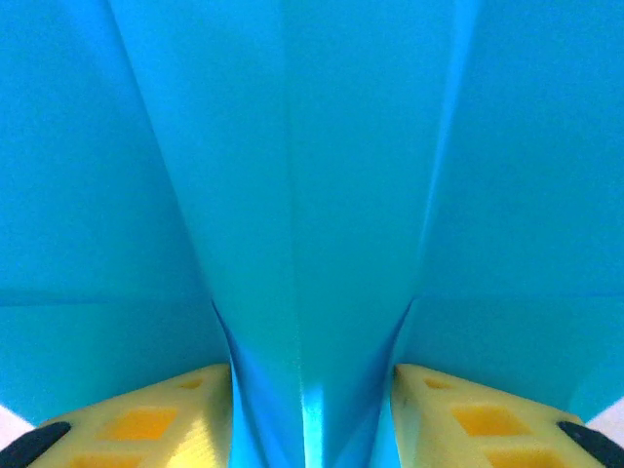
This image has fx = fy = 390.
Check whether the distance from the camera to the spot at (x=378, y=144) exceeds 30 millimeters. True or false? True.
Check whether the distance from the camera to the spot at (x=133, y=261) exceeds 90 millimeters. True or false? False.
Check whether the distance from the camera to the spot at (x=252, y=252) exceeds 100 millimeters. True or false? False.
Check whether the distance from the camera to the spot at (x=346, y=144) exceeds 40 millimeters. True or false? True.
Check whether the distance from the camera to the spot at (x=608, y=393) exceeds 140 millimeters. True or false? False.
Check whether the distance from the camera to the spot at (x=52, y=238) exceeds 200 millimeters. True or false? False.
